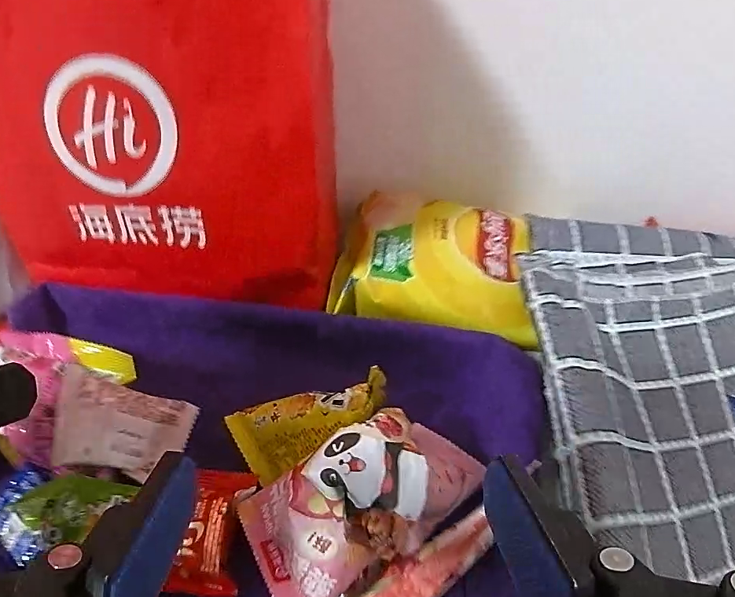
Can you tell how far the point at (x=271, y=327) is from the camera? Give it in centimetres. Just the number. 28.7
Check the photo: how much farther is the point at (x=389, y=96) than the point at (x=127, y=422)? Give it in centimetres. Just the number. 10.2
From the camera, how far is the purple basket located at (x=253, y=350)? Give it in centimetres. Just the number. 29.2
